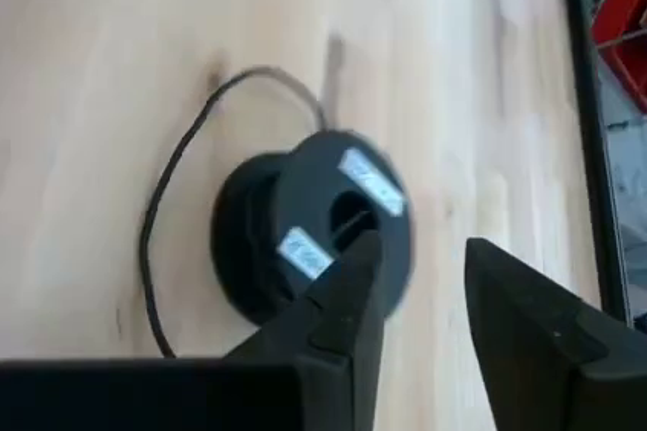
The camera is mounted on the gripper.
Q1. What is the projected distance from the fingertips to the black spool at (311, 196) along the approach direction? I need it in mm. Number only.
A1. 38

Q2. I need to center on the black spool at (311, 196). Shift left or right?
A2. left

